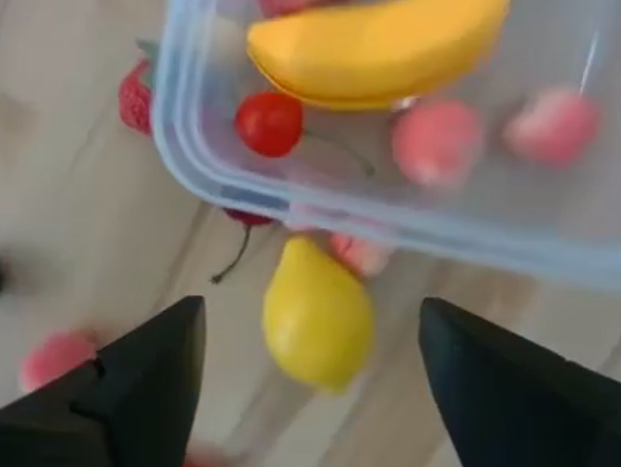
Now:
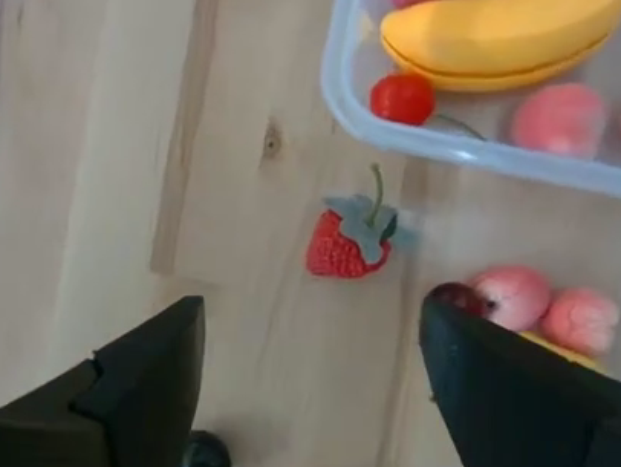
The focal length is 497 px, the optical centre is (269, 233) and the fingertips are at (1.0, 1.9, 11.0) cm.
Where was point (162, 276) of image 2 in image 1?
out of view
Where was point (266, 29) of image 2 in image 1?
out of view
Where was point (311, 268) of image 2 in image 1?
[123, 118]
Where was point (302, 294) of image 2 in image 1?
[113, 144]
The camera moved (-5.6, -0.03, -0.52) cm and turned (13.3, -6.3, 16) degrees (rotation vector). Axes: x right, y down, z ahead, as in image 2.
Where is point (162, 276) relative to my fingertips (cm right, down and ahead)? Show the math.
Same point in image 1: out of view, so can't triangulate
Estimated depth ~ 22.0 cm
Right of the camera = (x - centre x) * depth / focal length = (162 - 269) * 22.0 / 497 = -4.7 cm
Down from the camera = (y - centre y) * depth / focal length = (276 - 233) * 22.0 / 497 = 1.9 cm
Offset = (right, down, depth) - fingertips = (-4.7, 1.9, 22.0) - (1.0, 1.9, 11.0) = (-5.7, 0.0, 11.0) cm
Between the fingers? no
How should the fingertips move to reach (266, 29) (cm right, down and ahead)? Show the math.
Same point in image 1: out of view, so can't triangulate
Estimated depth ~ 21.9 cm
Right of the camera = (x - centre x) * depth / focal length = (266 - 269) * 21.9 / 497 = -0.1 cm
Down from the camera = (y - centre y) * depth / focal length = (29 - 233) * 21.9 / 497 = -9.0 cm
Offset = (right, down, depth) - fingertips = (-0.1, -9.0, 21.9) - (1.0, 1.9, 11.0) = (-1.1, -10.9, 10.9) cm
Between the fingers? no
